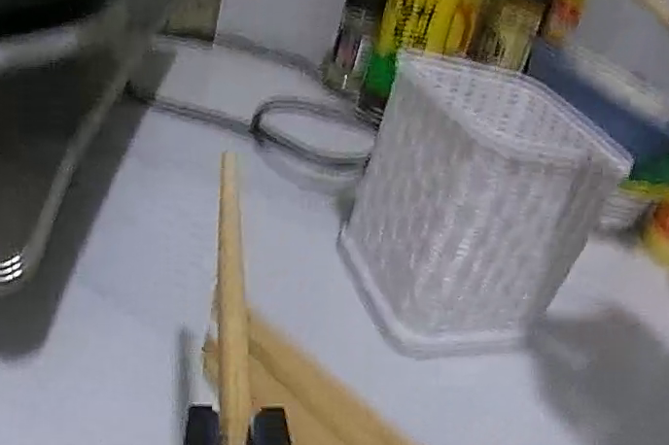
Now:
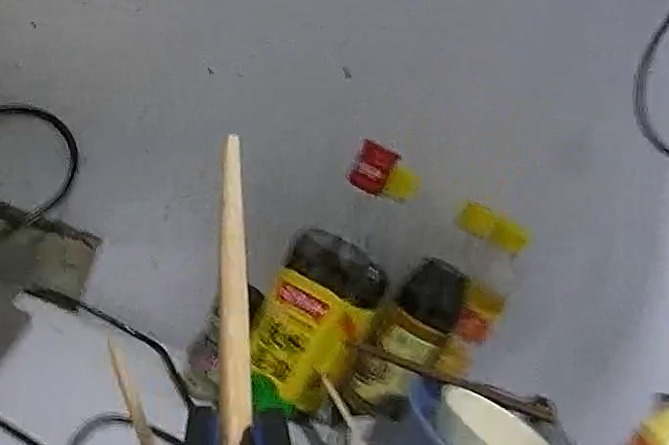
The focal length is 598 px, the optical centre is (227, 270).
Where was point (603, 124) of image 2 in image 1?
out of view
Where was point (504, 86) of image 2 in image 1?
out of view
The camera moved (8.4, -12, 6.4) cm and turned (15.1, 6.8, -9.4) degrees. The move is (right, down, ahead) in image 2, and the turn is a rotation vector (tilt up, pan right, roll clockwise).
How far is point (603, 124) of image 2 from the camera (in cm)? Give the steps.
In image 1: out of view, so can't triangulate
Depth by eye ≈ 49.7 cm
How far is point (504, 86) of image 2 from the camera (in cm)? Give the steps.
In image 1: out of view, so can't triangulate
Depth by eye ≈ 49.0 cm
